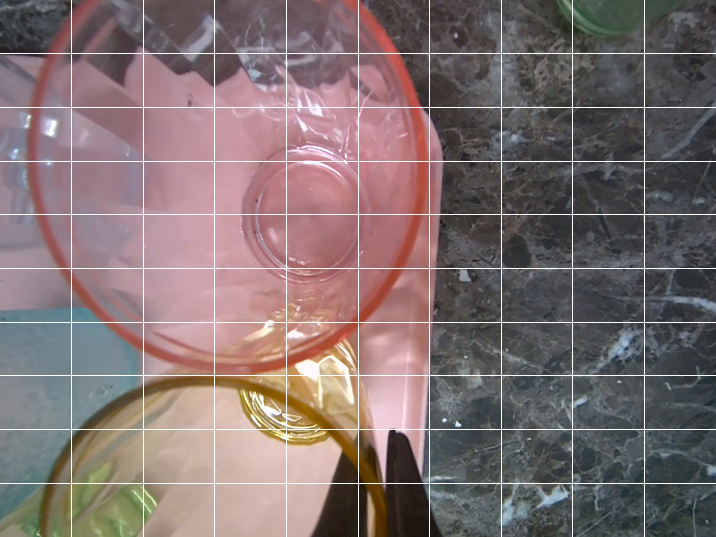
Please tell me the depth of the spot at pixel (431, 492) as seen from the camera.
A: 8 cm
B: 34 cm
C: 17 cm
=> C
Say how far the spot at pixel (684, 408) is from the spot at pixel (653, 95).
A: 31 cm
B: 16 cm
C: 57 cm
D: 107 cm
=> B
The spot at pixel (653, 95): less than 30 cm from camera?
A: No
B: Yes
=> B
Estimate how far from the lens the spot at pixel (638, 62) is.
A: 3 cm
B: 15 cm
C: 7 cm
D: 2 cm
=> B
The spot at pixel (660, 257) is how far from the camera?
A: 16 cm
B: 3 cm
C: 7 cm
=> A
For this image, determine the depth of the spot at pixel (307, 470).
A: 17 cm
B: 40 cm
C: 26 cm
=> A
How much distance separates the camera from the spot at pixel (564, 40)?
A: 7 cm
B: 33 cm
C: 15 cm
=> C
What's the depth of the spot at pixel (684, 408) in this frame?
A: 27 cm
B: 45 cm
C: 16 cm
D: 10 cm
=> C
